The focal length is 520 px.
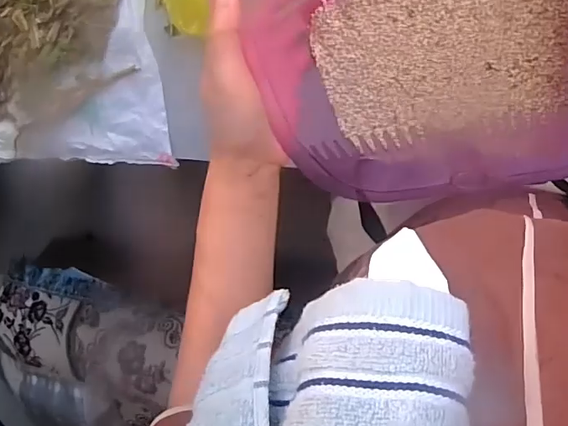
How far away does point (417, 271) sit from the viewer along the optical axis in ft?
0.703

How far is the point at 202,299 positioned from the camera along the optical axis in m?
0.348

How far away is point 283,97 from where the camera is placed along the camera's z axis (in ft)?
1.148

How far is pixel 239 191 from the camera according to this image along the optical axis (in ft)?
1.101

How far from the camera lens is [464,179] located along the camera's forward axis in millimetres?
348

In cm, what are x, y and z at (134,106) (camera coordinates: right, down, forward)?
(-17.5, -11.3, 56.1)

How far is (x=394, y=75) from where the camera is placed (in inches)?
13.80

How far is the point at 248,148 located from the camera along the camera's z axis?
32.1 cm

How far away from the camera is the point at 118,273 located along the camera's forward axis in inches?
55.59

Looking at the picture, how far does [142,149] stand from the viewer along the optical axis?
60.0cm
